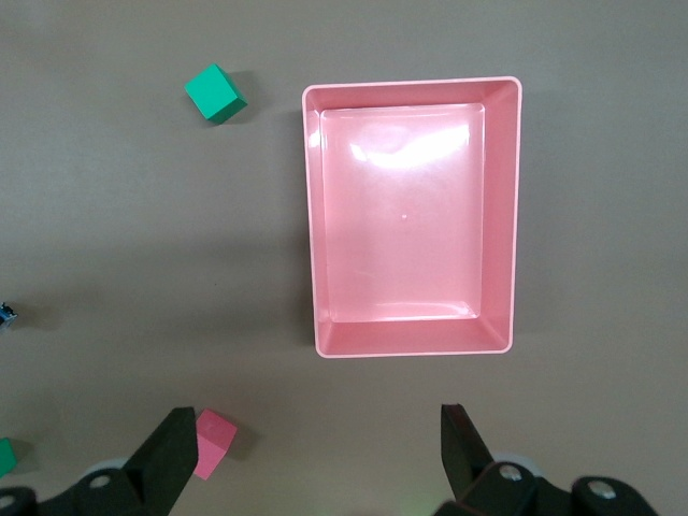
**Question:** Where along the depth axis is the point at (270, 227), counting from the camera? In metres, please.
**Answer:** Estimated at 0.585 metres.

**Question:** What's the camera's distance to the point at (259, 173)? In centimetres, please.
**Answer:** I'd say 57.1 centimetres.

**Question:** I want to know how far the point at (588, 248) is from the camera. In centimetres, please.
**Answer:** That's 57.6 centimetres.

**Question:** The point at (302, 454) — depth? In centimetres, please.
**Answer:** The point at (302, 454) sits about 65.7 centimetres away.

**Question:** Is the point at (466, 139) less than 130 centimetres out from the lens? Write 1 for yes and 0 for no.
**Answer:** 1

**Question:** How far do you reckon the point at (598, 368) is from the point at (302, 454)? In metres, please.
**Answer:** ~0.469 metres

